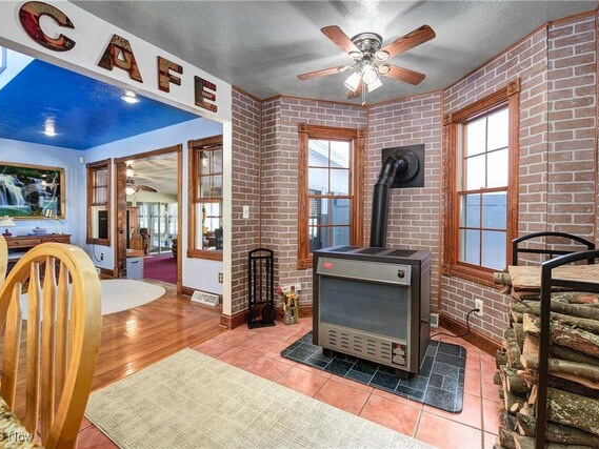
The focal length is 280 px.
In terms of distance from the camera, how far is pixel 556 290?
119 cm

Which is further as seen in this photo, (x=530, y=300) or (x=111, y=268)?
(x=111, y=268)

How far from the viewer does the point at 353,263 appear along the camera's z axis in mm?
2222

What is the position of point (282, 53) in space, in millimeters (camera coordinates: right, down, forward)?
(-139, -1474, 2456)

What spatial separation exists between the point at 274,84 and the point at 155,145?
107 inches

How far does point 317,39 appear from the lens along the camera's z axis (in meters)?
2.26

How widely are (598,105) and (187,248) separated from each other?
4569 millimetres

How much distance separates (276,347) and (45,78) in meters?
3.55

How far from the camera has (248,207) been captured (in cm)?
331

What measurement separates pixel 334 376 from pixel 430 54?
2763mm

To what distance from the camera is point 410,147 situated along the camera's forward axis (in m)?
3.15

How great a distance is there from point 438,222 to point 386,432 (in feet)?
6.93

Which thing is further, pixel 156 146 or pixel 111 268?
pixel 111 268

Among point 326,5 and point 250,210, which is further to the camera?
point 250,210

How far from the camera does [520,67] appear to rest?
2.21 meters

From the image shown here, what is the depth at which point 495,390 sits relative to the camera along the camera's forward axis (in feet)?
6.35

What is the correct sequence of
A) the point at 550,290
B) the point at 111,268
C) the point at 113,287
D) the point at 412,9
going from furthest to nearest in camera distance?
the point at 111,268, the point at 113,287, the point at 412,9, the point at 550,290

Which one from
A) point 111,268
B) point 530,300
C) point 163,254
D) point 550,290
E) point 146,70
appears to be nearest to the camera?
point 550,290

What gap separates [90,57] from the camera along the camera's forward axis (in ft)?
6.59

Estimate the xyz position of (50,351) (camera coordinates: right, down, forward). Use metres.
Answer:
(-0.66, 0.34, 0.78)

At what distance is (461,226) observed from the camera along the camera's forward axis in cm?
288

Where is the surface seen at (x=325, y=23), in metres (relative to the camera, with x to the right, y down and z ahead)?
(0.20, -1.47, 2.07)

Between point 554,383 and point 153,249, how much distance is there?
10.8 metres
